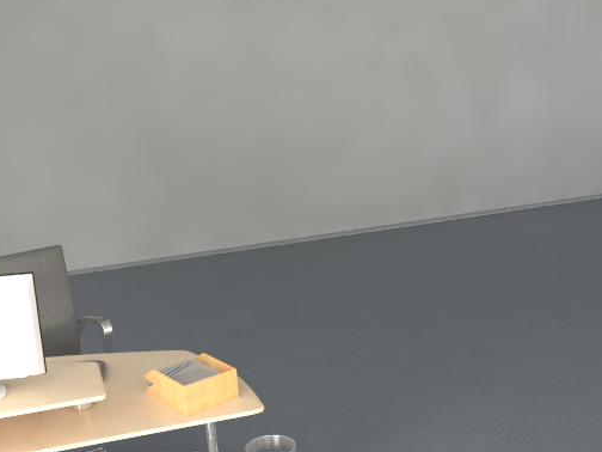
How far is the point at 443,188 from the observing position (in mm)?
8914

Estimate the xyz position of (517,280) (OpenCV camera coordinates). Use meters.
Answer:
(1.50, 0.38, 7.31)

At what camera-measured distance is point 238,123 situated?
8.29 meters

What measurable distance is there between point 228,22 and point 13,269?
3713mm

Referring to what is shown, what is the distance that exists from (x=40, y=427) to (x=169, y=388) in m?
0.48

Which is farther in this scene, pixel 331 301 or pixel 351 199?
pixel 351 199

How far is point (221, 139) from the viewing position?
829 centimetres

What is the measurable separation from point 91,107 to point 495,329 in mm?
3487

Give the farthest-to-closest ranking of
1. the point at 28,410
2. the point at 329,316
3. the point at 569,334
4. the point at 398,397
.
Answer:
1. the point at 329,316
2. the point at 569,334
3. the point at 398,397
4. the point at 28,410

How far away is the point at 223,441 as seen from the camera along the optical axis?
17.2 feet

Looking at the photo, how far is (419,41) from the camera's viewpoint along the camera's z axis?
28.1 feet

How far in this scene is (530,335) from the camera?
249 inches

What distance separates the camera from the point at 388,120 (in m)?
8.63

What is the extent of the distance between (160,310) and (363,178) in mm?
2282

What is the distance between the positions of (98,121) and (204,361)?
4255 mm

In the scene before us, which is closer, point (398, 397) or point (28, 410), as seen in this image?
point (28, 410)

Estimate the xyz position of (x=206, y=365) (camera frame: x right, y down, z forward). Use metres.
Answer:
(-0.37, 0.54, 4.10)

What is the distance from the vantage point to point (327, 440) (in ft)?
17.0

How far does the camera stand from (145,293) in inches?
300

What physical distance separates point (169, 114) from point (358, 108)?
154 cm

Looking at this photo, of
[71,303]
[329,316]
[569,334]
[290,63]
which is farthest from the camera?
[290,63]

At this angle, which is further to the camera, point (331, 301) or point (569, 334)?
point (331, 301)

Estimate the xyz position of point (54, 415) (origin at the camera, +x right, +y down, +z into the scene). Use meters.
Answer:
(-0.91, 0.70, 3.93)
